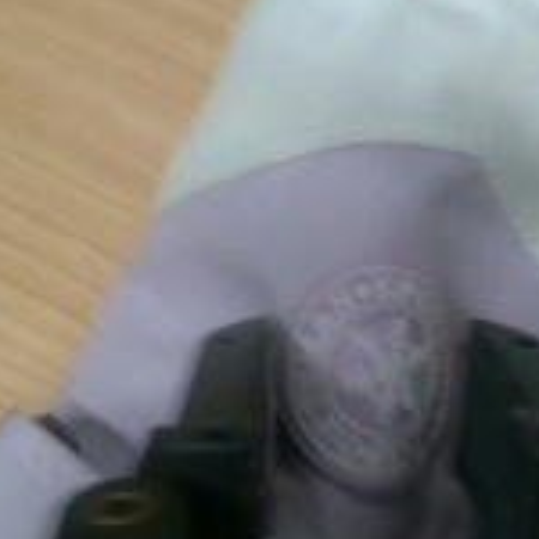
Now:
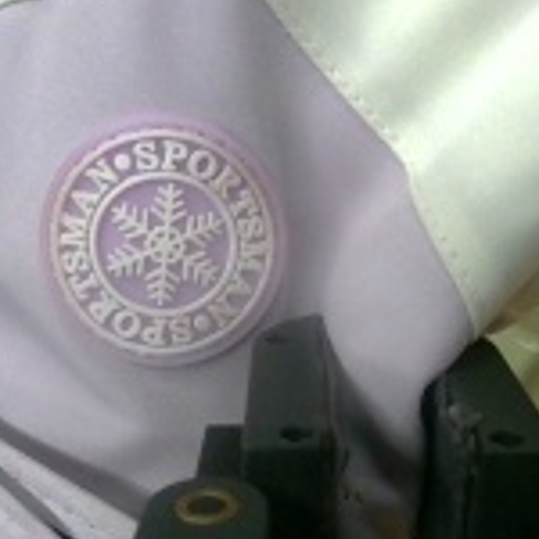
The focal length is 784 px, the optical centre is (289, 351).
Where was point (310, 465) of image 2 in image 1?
on the gripper
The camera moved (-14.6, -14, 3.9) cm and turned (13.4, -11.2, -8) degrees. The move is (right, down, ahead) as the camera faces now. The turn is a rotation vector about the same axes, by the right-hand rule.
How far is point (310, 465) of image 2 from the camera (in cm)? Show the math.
Match in image 1: it moves with the camera, so can't triangulate
Depth ≈ 7.5 cm
